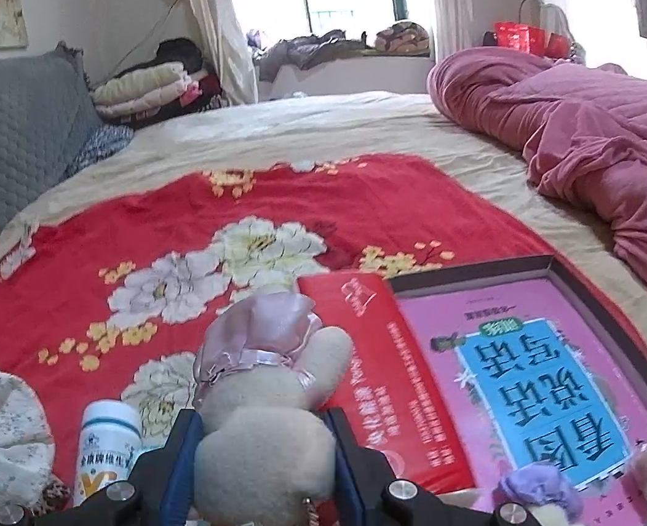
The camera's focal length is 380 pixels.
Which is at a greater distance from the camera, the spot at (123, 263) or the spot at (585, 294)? the spot at (123, 263)
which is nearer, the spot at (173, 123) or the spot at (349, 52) the spot at (173, 123)
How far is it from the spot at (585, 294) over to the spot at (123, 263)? 0.589 meters
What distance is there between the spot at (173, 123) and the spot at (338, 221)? 1.348 meters
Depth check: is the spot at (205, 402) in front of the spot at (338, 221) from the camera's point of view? yes
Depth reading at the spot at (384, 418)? 0.170 meters
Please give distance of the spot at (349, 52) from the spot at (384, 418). 3.033 meters
